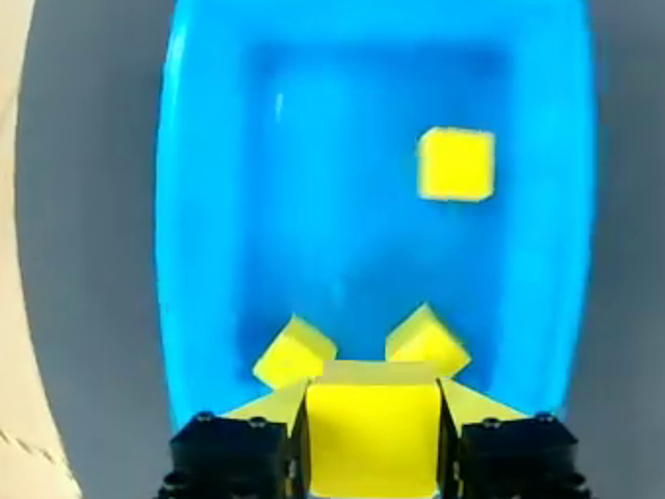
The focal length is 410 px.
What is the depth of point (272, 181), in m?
0.214
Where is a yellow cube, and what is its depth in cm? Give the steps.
Location: (456, 155)
Edge pixels: (419, 164), (493, 164)
Apparent size = 493 − 419 = 74 px
True size ≈ 3.3 cm
Depth = focal length × true size / apparent size = 410 × 3.3 / 74 = 18.3 cm
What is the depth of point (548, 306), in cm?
16.0
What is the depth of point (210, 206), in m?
0.180
